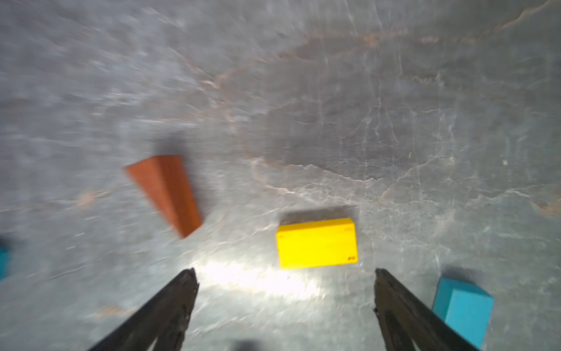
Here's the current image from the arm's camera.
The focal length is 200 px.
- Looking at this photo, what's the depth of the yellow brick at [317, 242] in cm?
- The estimated depth of the yellow brick at [317, 242] from the camera is 15cm.
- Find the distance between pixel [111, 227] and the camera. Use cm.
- The estimated depth of pixel [111, 227] from the camera is 18cm.
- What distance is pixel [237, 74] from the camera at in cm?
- The distance from the camera to pixel [237, 74] is 16cm.
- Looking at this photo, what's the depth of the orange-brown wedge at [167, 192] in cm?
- The depth of the orange-brown wedge at [167, 192] is 14cm.
